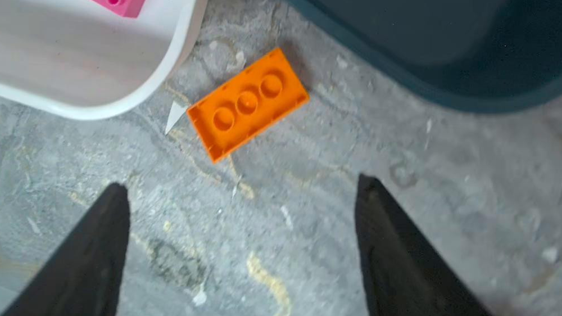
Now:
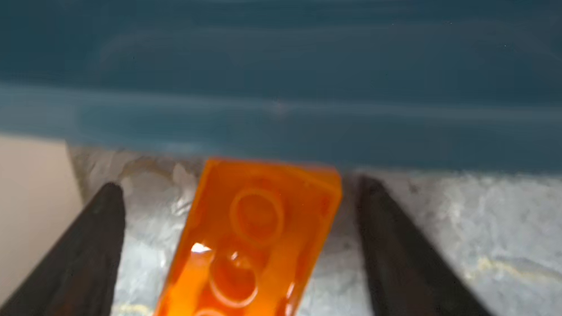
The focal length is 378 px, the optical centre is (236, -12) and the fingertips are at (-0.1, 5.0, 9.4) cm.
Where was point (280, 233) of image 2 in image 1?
[276, 98]
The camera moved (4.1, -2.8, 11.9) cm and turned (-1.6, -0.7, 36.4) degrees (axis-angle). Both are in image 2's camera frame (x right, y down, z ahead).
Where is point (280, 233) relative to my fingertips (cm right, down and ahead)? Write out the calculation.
Match in image 1: (276, 98)
Lens distortion: small
Corrected for the turn = (276, 98) rotated by (1.6, 0.7, -36.4) degrees = (334, 41)
Shift in y = 41 - 233 = -192 px
Pixels from centre = 41 - (-12) = 53 px
Depth = (focal length * move down - pixels from centre * move ahead) / shift = (378 * (-2.8) - 53 * 11.9) / (-192) = (-1058.4 - 630.7) / (-192) = -1689.1 / (-192) = 8.8 cm
Right of the camera: about 1.0 cm
Down from the camera: about 5.4 cm
From the fingertips = (right, down, depth) - fingertips = (1.0, 5.4, 8.8) - (-0.1, 5.0, 9.4) = (1.1, 0.4, -0.6) cm
Between the fingers? yes
